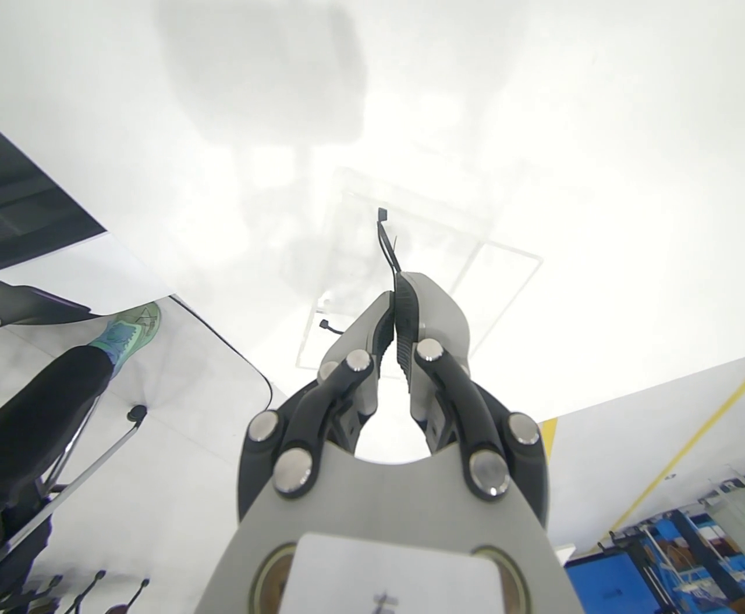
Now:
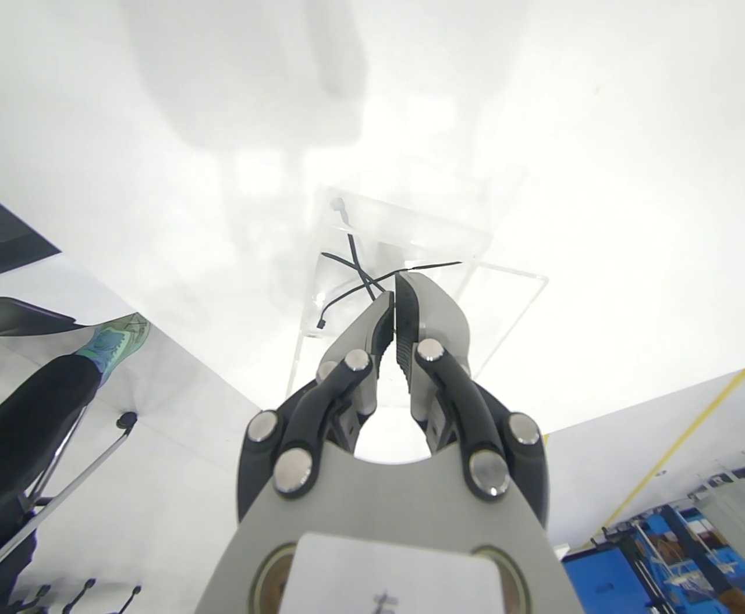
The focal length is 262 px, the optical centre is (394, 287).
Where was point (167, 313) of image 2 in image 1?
[185, 281]
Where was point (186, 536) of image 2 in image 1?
[193, 530]
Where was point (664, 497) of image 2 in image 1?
[674, 502]
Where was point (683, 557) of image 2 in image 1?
[694, 564]
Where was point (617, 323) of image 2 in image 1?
[621, 302]
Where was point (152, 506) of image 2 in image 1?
[160, 499]
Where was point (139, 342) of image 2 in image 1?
[150, 336]
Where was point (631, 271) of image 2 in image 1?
[634, 247]
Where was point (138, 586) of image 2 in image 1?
[146, 579]
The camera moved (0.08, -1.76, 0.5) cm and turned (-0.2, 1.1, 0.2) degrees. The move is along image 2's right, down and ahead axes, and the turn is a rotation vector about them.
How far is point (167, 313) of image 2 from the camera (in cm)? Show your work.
Same point in image 1: (185, 281)
Lens distortion: small
Corrected for the turn = (185, 281) rotated by (0.2, -1.1, -0.2) degrees = (177, 281)
Parallax in y = 281 - 313 = -32 px
Pixels from centre = 281 - 287 = -6 px
Depth = (focal length · move down - pixels from centre · move ahead) / parallax = (262 · (-1.76) - (-6) · 0.5) / (-32) = (-461.12 - (-3)) / (-32) = -458.12 / (-32) = 14.3 cm
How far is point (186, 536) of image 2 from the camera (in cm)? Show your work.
Same point in image 1: (193, 530)
Lens distortion: small
Corrected for the turn = (193, 530) rotated by (0.2, -1.1, -0.2) degrees = (186, 533)
Parallax in y = 533 - 536 = -3 px, too small to triangulate
Depth ≈ 182.0 cm
